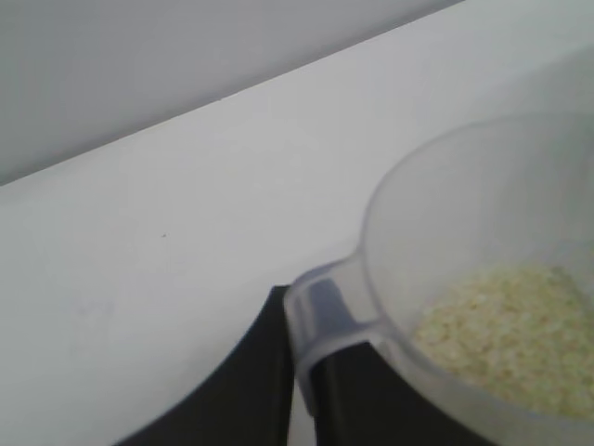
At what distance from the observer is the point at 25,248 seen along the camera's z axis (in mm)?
240

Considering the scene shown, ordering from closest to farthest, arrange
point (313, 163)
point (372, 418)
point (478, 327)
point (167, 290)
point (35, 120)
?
point (372, 418), point (478, 327), point (167, 290), point (313, 163), point (35, 120)

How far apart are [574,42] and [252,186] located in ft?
0.628

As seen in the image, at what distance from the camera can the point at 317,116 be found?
268mm

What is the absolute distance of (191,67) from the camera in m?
0.303

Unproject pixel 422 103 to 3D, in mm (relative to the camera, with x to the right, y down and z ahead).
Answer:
(63, -56, 254)

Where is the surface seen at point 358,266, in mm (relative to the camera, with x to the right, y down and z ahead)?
(22, 22, 186)

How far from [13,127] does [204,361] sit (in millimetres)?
203

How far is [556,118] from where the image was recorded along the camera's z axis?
0.725 ft

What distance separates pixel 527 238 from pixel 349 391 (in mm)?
140

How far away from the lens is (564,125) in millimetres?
217

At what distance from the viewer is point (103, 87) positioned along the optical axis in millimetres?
289

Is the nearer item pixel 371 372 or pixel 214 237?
pixel 371 372

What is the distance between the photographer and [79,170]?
0.931 feet

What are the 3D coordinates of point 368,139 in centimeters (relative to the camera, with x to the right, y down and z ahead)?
(3.3, -3.5, 24.1)

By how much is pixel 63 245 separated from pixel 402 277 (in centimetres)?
16.3

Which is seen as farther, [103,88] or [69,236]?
[103,88]

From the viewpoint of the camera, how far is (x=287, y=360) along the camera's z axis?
0.087m

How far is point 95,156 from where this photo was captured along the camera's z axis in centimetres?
29.2

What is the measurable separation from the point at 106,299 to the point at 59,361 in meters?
0.029

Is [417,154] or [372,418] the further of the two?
[417,154]

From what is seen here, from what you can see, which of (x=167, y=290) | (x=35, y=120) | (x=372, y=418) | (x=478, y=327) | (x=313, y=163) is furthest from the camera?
(x=35, y=120)

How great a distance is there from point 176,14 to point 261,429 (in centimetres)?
27.3
